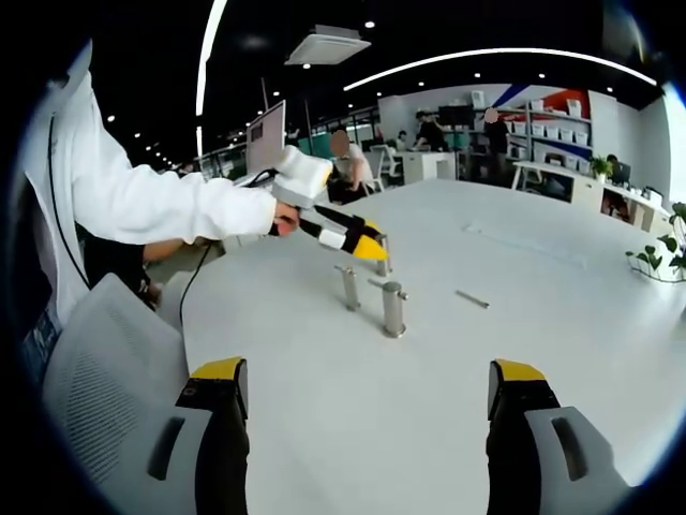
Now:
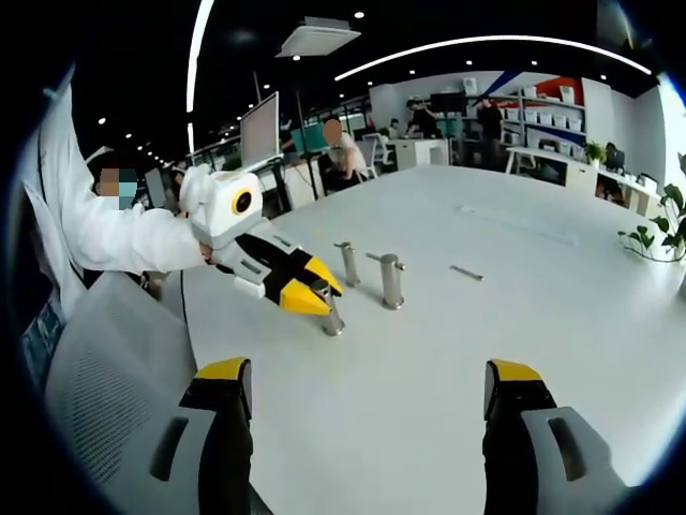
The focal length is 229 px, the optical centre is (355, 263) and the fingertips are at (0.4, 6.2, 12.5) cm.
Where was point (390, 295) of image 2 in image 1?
[391, 323]
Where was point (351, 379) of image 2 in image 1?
[348, 405]
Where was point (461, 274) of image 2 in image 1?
[466, 300]
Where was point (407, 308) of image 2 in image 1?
[409, 335]
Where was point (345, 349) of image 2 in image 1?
[345, 372]
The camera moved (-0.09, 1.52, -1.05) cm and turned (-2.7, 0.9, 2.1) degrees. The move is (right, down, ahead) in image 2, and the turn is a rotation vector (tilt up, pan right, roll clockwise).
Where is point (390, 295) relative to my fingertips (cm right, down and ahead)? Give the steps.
Match in image 1: (391, 323)
Lens distortion: too large to triangulate
Estimated depth ≈ 25.6 cm
Right of the camera ≈ 4.0 cm
Down from the camera ≈ 3.7 cm
Offset = (right, down, depth) − fingertips = (4.0, 3.7, 25.6) − (0.4, 6.2, 12.5) = (3.6, -2.5, 13.1) cm
Would the fingertips close on that exact spot? no
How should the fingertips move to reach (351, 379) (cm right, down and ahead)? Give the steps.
Match in image 1: (348, 405)
Lens distortion: too large to triangulate
Estimated depth ≈ 19.3 cm
Right of the camera ≈ -0.4 cm
Down from the camera ≈ 10.8 cm
Offset = (right, down, depth) − fingertips = (-0.4, 10.8, 19.3) − (0.4, 6.2, 12.5) = (-0.8, 4.6, 6.8) cm
Would the fingertips close on that exact spot? no
